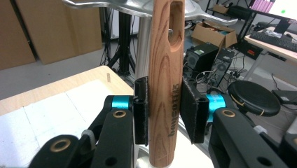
The wooden handle at (167,70) is at a depth of 0.09 m.
The spot at (282,14) appears at a camera distance of 1.18 m.
Of the spot at (17,92) and the spot at (242,63), the more distant from the viewpoint is the spot at (242,63).
Judging by eye, the spot at (140,132) is 0.08 m from the camera.
